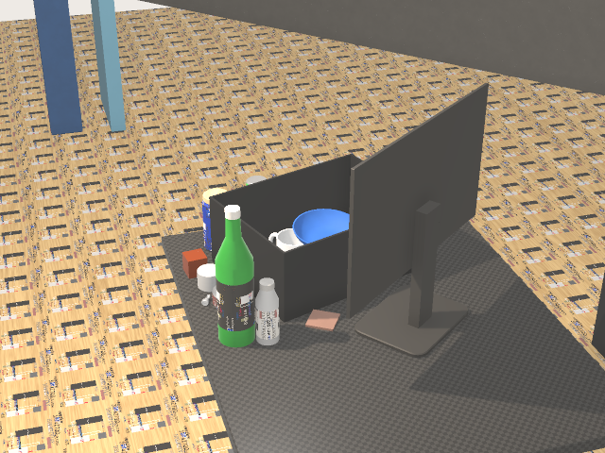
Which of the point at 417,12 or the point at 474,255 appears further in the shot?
the point at 417,12

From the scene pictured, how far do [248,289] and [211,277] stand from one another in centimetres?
23.4

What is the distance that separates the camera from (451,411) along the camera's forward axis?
1.84 meters

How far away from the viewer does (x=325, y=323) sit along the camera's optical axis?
2.08 m

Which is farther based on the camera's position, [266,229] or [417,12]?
[417,12]

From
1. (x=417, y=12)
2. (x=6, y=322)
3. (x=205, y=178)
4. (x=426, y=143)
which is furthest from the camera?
(x=417, y=12)

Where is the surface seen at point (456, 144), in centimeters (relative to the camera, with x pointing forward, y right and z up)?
(200.1, 31.0, 16.5)

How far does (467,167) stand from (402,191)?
10.88 inches

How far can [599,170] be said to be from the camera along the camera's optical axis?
446.9 cm

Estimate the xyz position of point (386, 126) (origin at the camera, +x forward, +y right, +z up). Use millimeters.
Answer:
(4884, 412, 491)

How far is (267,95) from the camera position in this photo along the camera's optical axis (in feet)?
17.17

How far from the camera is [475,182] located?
7.019ft

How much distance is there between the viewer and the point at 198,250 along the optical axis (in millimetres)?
2256

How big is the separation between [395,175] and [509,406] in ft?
1.59

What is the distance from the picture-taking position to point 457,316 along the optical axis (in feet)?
6.87

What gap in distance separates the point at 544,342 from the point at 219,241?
2.431 feet

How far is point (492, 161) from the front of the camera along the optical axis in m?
4.54
